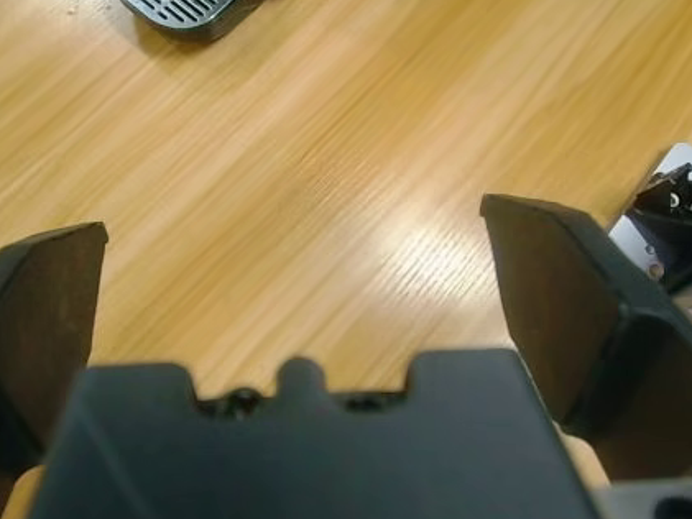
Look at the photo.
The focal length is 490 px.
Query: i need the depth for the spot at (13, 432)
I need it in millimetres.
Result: 78mm.
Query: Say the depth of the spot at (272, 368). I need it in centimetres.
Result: 29.3cm.
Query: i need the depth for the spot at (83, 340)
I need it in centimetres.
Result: 10.3cm.
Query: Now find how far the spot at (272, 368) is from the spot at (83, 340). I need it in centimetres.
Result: 19.6cm.
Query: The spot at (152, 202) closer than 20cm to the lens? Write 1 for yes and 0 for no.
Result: 0
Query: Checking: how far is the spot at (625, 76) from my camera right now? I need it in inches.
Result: 14.9in.
